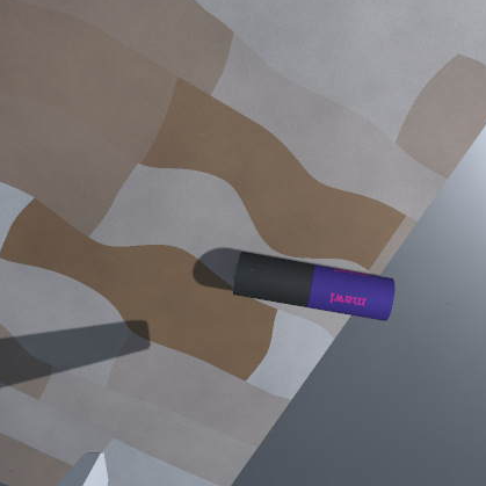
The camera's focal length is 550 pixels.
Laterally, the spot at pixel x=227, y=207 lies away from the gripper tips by 0.038 m to the left.
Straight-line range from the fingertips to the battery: 0.093 m.
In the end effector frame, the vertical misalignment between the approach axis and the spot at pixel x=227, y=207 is 0.033 m up.
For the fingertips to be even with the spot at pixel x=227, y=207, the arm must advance 0.110 m.
